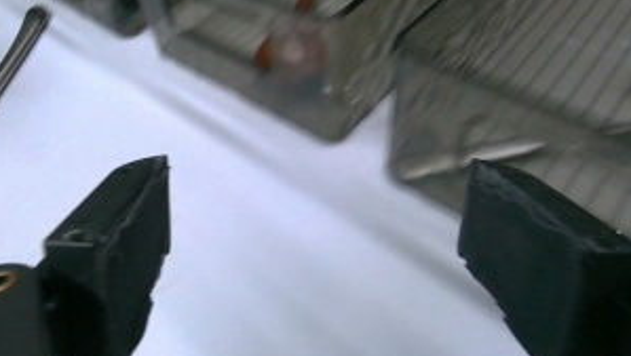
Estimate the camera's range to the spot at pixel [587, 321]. 0.072m
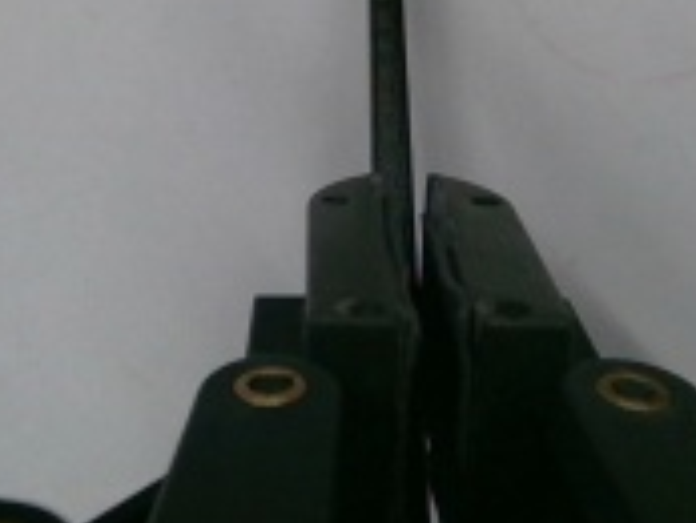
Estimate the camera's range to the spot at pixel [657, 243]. 0.131m
